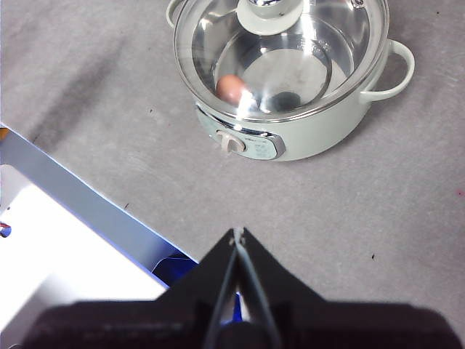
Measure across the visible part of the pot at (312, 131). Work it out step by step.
Real span ~ 24.2 cm
Opposite edges: (183, 81), (410, 81)
Apparent span = 410 - 183 = 227 px
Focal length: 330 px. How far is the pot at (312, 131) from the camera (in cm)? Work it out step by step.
Depth = focal length * real span / apparent span = 330 * 24.2 / 227 = 35.2 cm
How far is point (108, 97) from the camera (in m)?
0.560
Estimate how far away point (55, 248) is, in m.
0.501
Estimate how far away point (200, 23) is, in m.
0.421
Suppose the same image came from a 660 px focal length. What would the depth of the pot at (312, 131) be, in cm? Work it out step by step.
Depth = focal length * real span / apparent span = 660 * 24.2 / 227 = 70.4 cm
